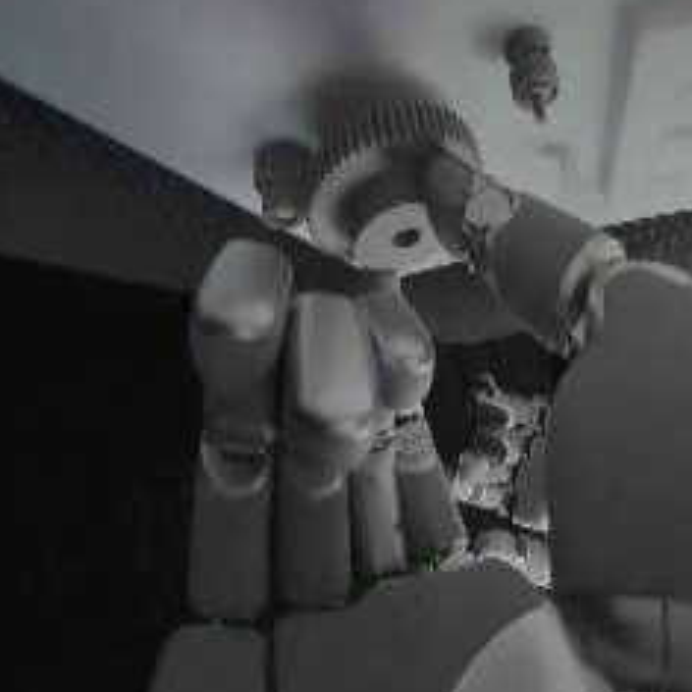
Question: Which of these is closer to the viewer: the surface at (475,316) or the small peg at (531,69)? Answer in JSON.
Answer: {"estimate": "small peg at (531,69)"}

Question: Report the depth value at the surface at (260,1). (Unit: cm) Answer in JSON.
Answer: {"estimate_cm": 8.4}

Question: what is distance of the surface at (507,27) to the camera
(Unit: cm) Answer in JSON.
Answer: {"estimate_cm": 8.7}

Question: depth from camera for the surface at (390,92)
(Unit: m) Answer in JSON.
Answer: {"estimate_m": 0.114}

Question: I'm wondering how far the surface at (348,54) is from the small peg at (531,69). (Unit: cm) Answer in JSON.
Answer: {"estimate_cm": 5.0}

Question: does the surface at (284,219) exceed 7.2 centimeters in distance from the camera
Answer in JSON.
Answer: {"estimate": true}

